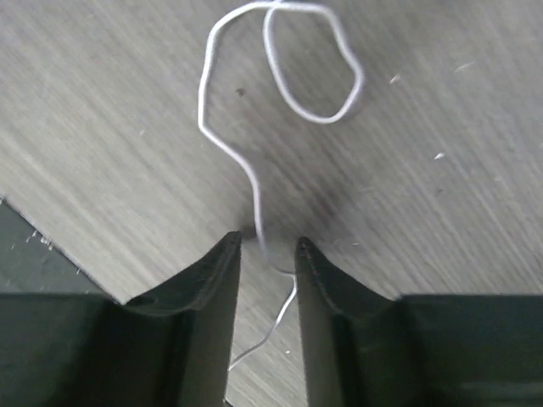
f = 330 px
camera depth of point (244, 82)	5.0 inches
3D dist point (496, 136) to point (244, 82)	3.8 inches
point (249, 342) distance from point (53, 155)	5.3 inches
point (377, 54) distance from viewpoint	4.6 inches
line length point (506, 239) to point (263, 183)	4.1 inches
point (53, 155) observed depth	5.9 inches
point (506, 239) depth	5.4 inches
